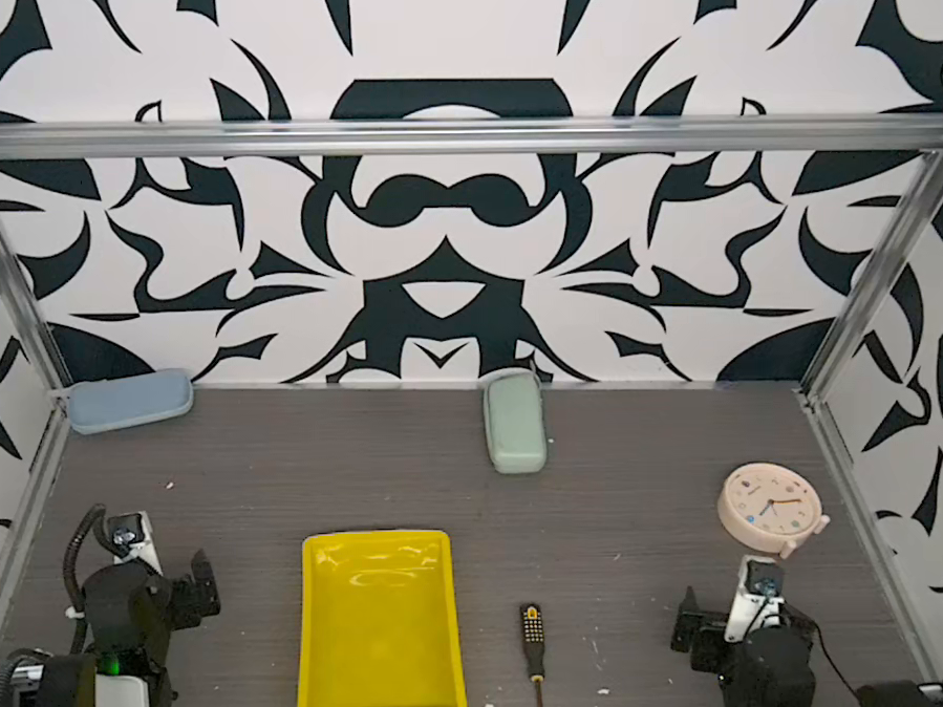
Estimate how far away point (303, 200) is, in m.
1.042
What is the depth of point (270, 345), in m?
1.228
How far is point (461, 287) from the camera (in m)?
1.143
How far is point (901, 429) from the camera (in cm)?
107.9
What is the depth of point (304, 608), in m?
0.912
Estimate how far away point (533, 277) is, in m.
1.143
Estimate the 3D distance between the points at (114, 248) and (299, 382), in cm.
33.8
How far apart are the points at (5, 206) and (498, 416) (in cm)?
71.9
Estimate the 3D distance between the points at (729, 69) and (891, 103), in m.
0.209
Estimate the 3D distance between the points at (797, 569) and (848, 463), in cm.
26.7
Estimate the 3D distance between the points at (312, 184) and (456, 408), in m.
0.386
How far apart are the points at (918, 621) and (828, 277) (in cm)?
48.9
